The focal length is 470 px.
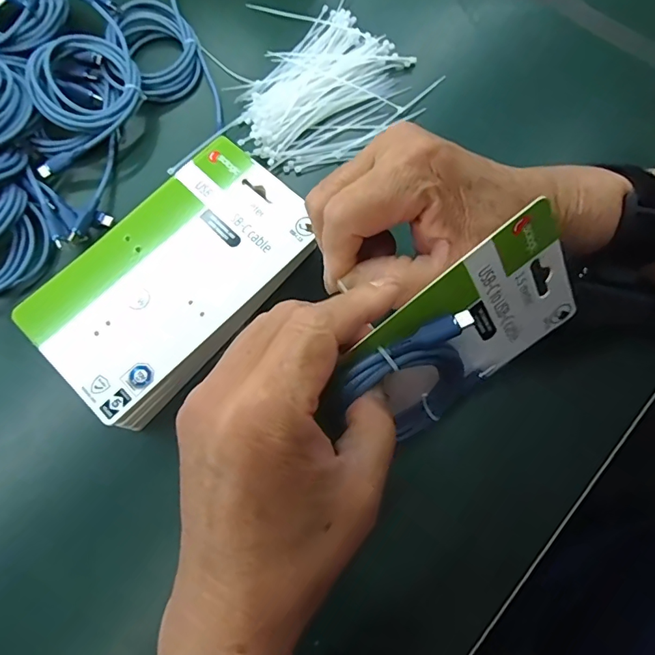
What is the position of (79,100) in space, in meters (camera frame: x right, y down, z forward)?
(-0.194, -0.178, 0.365)

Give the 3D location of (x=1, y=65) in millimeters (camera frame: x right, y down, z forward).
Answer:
(-239, -192, 342)

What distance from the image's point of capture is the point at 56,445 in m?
0.306

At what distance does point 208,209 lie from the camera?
1.014 ft

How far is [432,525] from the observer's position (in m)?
0.349

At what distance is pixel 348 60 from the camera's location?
1.215ft

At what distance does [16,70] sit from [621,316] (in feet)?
1.530

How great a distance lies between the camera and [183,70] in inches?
15.02

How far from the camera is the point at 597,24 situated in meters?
0.396

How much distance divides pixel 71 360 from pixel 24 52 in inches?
10.49

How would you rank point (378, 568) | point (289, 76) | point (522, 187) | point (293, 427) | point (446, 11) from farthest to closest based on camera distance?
point (446, 11) > point (289, 76) > point (378, 568) > point (522, 187) > point (293, 427)

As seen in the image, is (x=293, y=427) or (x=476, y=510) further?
(x=476, y=510)

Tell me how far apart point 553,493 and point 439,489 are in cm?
8.3

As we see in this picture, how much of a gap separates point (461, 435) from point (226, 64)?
407 mm

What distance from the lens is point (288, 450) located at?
0.154 m

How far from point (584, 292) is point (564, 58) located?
9.51 inches

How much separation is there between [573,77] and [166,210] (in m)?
0.350

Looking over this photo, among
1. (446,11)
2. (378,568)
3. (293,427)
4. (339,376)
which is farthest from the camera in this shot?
(446,11)

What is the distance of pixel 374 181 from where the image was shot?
0.207 metres

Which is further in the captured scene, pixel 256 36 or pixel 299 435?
pixel 256 36

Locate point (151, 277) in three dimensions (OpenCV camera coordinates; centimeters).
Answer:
(-11.2, -3.2, 29.7)

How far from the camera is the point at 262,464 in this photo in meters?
0.152

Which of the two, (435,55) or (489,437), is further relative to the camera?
(435,55)
